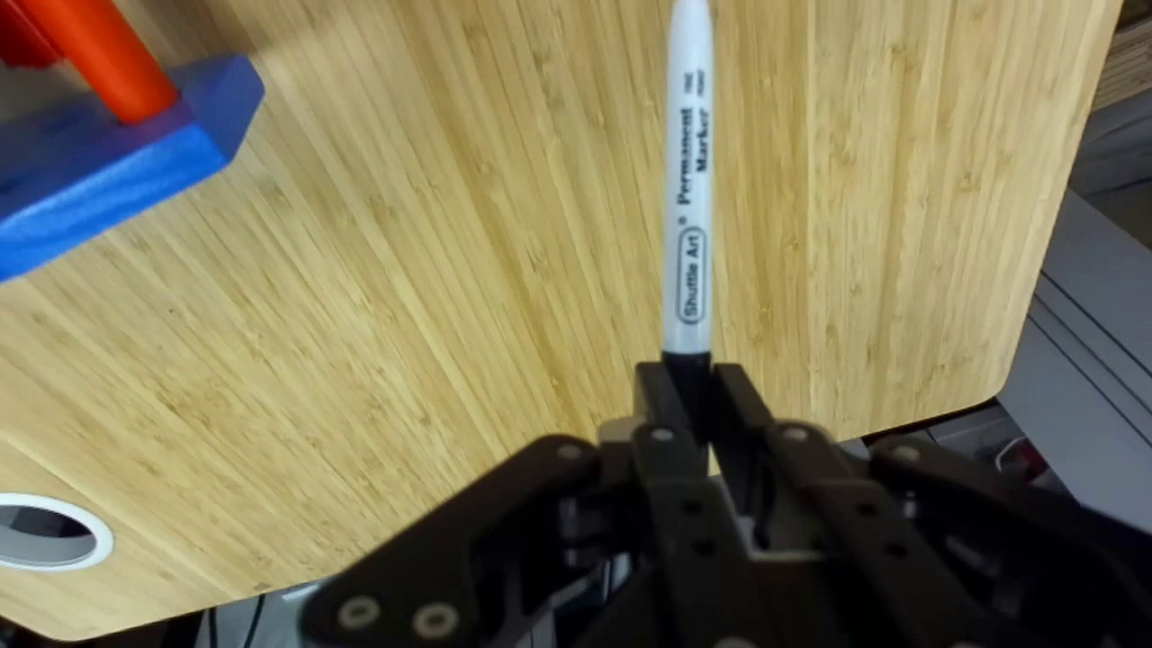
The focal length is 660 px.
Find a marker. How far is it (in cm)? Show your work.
Pixel: (688, 199)
Edges: (666, 210), (710, 211)
Span in pixels = √((710 - 666)² + (211 - 210)²) = 44 px
Real span ≈ 1.0 cm
Distance = focal length × real span / span in pixels = 660 × 1.0 / 44 = 15.0 cm
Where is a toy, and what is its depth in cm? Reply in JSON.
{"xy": [117, 180], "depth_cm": 18.2}
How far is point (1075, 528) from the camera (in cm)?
10.0
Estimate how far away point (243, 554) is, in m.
0.490
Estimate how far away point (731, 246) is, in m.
0.357
